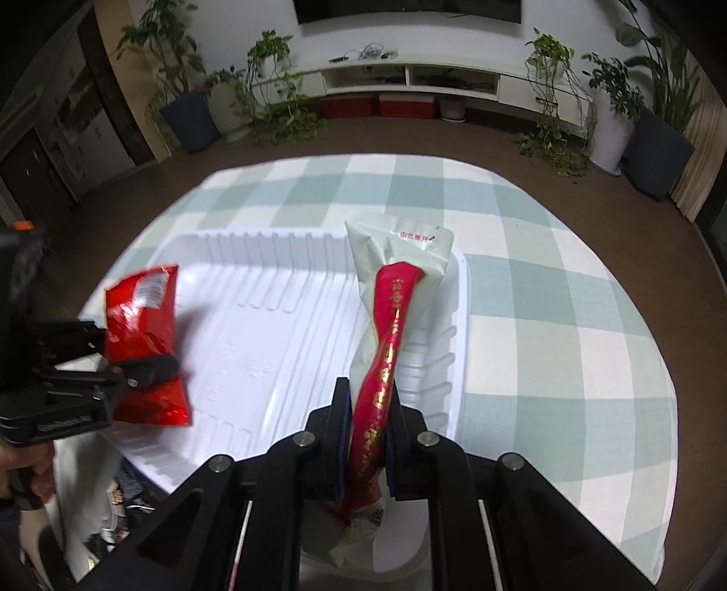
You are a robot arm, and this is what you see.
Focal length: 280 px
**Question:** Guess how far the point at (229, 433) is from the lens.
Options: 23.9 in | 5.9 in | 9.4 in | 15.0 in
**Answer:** 5.9 in

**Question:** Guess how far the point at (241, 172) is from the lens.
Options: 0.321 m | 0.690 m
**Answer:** 0.321 m

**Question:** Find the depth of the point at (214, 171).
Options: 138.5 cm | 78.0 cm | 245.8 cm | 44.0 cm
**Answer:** 138.5 cm

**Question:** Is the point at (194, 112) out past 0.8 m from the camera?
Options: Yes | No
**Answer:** Yes

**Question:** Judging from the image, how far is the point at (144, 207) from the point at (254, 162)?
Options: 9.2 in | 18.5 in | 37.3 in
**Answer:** 37.3 in

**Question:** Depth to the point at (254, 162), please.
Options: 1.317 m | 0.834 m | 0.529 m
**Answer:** 1.317 m

